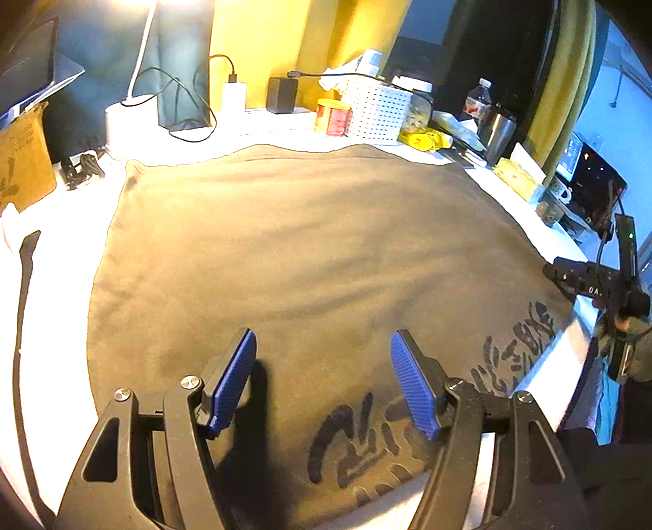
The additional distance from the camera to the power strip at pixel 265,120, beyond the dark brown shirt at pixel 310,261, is 161 mm.
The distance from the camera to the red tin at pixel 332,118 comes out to 369 mm.
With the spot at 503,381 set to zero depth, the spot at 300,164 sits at 132 mm.
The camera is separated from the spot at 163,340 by 119 mm.
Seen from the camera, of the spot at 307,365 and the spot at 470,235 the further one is the spot at 470,235.
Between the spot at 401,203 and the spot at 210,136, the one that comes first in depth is the spot at 401,203.
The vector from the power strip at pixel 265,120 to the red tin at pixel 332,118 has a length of 112 mm.
